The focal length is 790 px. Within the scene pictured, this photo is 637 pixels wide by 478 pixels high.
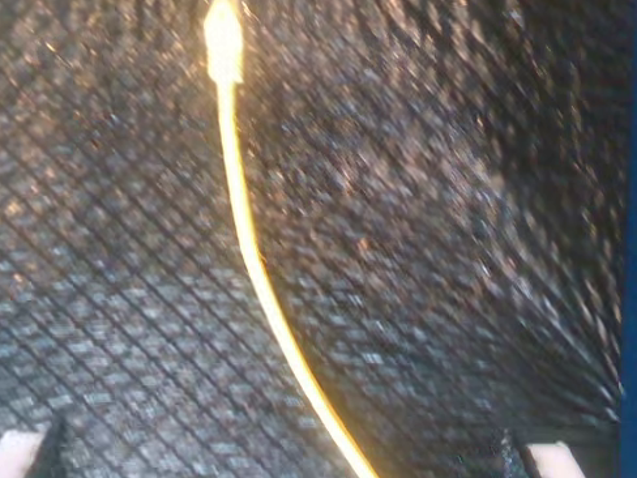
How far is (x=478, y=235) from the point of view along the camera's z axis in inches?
12.23

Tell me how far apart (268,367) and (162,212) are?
69 millimetres

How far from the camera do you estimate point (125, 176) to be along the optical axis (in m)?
0.284

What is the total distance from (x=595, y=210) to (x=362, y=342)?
4.26 inches

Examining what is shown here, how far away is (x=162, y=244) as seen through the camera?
28.7cm

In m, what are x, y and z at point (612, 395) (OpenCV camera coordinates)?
(0.118, 0.063, 0.324)

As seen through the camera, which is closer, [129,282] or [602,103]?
[129,282]

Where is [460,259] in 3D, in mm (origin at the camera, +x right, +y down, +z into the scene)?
(55, 8, 309)

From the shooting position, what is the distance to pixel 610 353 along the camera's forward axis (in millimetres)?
324

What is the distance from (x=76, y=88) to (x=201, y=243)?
2.77 inches

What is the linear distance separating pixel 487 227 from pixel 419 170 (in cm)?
3.5

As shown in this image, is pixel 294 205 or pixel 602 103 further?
pixel 602 103

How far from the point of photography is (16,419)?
0.275 metres

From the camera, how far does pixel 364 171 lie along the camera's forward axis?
0.989 ft

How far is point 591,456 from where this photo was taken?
32.1 centimetres

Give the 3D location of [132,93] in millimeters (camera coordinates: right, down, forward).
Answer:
(-67, -52, 285)

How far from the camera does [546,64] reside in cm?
31.6

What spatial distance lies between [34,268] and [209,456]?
92mm

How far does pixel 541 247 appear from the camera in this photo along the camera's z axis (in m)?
0.316

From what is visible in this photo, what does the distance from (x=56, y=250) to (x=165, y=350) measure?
5.3 centimetres
